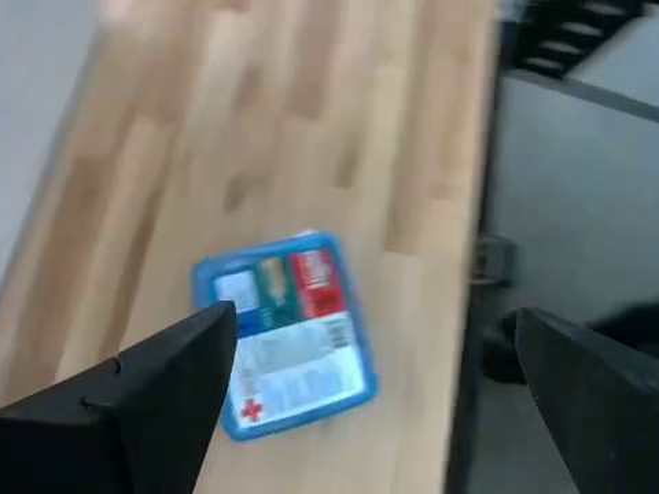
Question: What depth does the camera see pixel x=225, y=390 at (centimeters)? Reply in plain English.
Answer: Pixel x=225, y=390 has a depth from the camera of 10 cm.

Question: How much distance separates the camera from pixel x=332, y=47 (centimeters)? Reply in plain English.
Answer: The range from the camera to pixel x=332, y=47 is 50 cm.

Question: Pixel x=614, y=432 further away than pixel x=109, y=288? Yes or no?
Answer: no

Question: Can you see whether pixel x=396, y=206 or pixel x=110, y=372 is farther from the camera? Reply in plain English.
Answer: Of the pair pixel x=396, y=206 and pixel x=110, y=372, the one farther out is pixel x=396, y=206.

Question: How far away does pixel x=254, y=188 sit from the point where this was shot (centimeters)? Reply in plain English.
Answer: The camera sees pixel x=254, y=188 at a depth of 45 cm.

